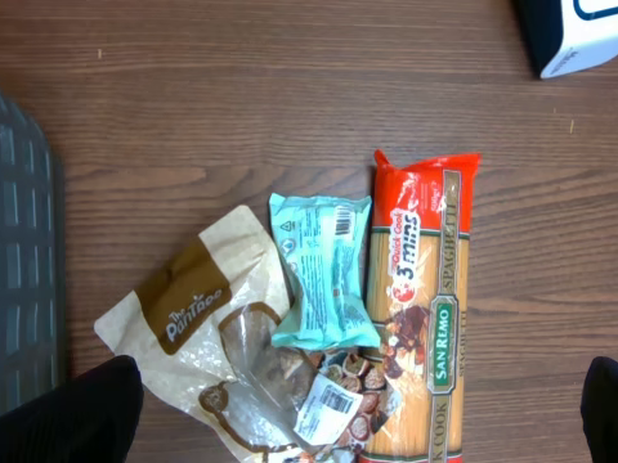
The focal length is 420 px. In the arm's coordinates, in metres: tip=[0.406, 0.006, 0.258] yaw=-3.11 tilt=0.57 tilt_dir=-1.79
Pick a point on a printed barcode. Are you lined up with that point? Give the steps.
Printed barcode: at (335, 400)
Spot straight below the gripper: (306, 305)
Gap right in the image ≈ 0.022 m
Gap up in the image ≈ -0.070 m
Image right, in the arm's axes = (cos(yaw), sin(yaw)) = (cos(-3.11), sin(-3.11)) = (-1.000, -0.032)
Image up, in the arm's axes = (-sin(yaw), cos(yaw)) = (0.032, -1.000)
Move = gap right × image right + gap up × image up = 0.022 × (-1.000, -0.032) + (-0.070) × (0.032, -1.000) = (-0.024, 0.069) m
Target = tip + move = (0.406, 0.006) + (-0.024, 0.069) = (0.382, 0.075) m
Length of the move = √((-0.024)² + 0.069²) = 0.073 m
Lined up (within 0.02 m)? 0.073 ≥ 0.02, so no
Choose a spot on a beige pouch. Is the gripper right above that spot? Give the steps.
Beige pouch: at (192, 323)
Spot straight below the gripper: (306, 305)
Gap right in the image ≈ -0.084 m
Gap up in the image ≈ -0.013 m
Image right, in the arm's axes = (cos(yaw), sin(yaw)) = (cos(-3.11), sin(-3.11)) = (-1.000, -0.032)
Image up, in the arm's axes = (-sin(yaw), cos(yaw)) = (0.032, -1.000)
Move = gap right × image right + gap up × image up = -0.084 × (-1.000, -0.032) + (-0.013) × (0.032, -1.000) = (0.084, 0.016) m
Target = tip + move = (0.406, 0.006) + (0.084, 0.016) = (0.490, 0.022) m
Length of the move = √(0.084² + 0.016²) = 0.086 m
Lined up (within 0.02 m)? 0.086 ≥ 0.02, so no
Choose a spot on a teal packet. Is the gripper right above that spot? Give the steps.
Teal packet: at (318, 224)
Spot straight below the gripper: (306, 305)
Gap right in the image ≈ 0.008 m
Gap up in the image ≈ 0.064 m
Image right, in the arm's axes = (cos(yaw), sin(yaw)) = (cos(-3.11), sin(-3.11)) = (-1.000, -0.032)
Image up, in the arm's axes = (-sin(yaw), cos(yaw)) = (0.032, -1.000)
Move = gap right × image right + gap up × image up = 0.008 × (-1.000, -0.032) + 0.064 × (0.032, -1.000) = (-0.006, -0.064) m
Target = tip + move = (0.406, 0.006) + (-0.006, -0.064) = (0.400, -0.058) m
Length of the move = √((-0.006)² + (-0.064)²) = 0.064 m
Lined up (within 0.02 m)? 0.064 ≥ 0.02, so no
